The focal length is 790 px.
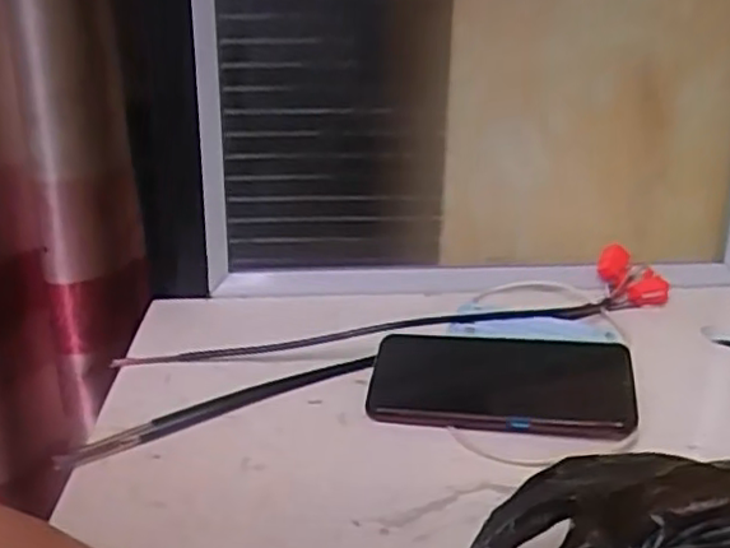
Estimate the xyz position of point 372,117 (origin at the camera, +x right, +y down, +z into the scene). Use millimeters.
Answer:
(6, -123, 630)

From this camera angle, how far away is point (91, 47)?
0.679 m

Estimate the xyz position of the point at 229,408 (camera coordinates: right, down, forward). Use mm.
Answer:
(-87, 86, 503)

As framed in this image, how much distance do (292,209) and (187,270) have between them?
0.333 ft

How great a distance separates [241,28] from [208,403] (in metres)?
0.286

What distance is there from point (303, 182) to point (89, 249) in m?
0.252

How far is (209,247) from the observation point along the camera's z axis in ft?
2.079

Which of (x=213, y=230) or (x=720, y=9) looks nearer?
(x=213, y=230)

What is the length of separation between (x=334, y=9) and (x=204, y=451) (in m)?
0.329

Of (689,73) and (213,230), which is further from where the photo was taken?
(689,73)

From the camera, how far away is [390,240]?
2.241ft

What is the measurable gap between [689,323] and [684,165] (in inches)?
8.75

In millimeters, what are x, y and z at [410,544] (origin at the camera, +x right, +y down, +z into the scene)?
(22, 132, 382)

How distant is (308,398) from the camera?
1.682 ft

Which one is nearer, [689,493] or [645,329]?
[689,493]

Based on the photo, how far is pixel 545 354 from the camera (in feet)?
1.676

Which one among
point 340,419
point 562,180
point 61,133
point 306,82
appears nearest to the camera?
point 340,419

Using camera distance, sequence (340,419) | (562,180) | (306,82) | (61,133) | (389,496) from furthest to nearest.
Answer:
1. (562,180)
2. (61,133)
3. (306,82)
4. (340,419)
5. (389,496)

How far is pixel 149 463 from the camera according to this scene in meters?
0.442

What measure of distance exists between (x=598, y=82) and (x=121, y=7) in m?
0.448

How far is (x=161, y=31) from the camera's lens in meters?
0.591

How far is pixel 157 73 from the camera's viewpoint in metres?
0.624

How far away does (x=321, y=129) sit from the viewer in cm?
63.9
